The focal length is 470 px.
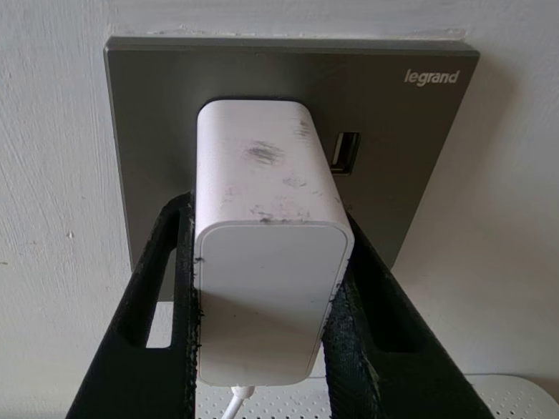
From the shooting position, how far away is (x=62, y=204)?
0.447 ft

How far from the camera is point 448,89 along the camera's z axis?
0.400ft

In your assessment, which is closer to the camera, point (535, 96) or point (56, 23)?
point (56, 23)

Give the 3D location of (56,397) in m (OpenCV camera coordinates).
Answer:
(-0.106, 0.089, 0.205)

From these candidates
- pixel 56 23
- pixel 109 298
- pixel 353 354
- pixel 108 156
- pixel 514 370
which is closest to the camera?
pixel 353 354

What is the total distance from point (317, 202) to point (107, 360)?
4.8 cm

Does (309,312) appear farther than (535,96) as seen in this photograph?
No

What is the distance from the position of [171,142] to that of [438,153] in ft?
0.237

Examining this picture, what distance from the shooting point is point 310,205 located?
9.0 centimetres

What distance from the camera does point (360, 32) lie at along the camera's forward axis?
117 mm

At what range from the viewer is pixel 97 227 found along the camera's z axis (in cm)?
14.4

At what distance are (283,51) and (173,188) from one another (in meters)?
0.047

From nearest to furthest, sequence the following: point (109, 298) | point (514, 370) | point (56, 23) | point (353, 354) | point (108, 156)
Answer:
point (353, 354), point (56, 23), point (108, 156), point (109, 298), point (514, 370)

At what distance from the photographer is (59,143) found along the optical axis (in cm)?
12.3

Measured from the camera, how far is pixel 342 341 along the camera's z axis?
0.092m

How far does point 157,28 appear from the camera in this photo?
0.357ft

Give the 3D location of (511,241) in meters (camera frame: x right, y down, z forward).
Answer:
(0.077, 0.011, 0.170)

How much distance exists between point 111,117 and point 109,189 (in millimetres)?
24

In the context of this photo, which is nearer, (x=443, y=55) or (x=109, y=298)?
(x=443, y=55)

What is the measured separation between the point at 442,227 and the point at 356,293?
79 millimetres

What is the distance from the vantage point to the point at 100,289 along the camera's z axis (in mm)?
162

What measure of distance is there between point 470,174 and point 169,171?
0.089 metres

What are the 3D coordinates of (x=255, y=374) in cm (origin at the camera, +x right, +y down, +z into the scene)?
(-0.6, 4.1, 11.6)
